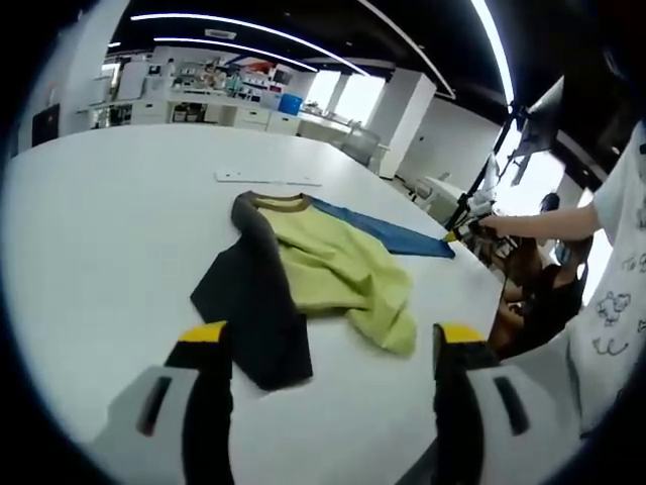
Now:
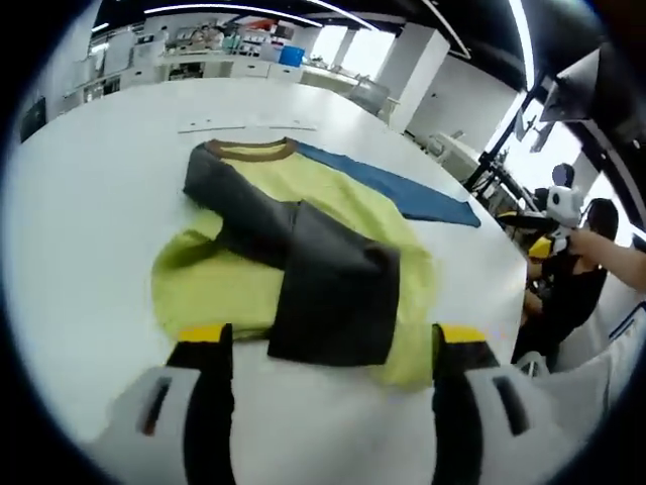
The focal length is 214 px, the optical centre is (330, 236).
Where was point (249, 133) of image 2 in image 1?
[273, 188]
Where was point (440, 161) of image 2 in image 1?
[427, 203]
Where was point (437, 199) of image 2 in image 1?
[418, 239]
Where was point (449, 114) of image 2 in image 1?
[437, 157]
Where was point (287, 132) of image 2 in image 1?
[301, 188]
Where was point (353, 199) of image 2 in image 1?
[352, 240]
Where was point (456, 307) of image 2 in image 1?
[431, 312]
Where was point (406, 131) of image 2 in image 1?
[396, 176]
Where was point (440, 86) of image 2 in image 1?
[427, 129]
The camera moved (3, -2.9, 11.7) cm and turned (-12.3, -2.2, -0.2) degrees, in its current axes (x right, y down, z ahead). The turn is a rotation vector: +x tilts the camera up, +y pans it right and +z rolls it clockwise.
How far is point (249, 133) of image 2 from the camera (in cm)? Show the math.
In image 1: (273, 188)
Lens distortion: too large to triangulate
Depth by eye: about 33.0 cm
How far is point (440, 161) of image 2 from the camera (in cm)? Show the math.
In image 1: (427, 203)
Lens distortion: too large to triangulate
Depth by eye: about 221.1 cm
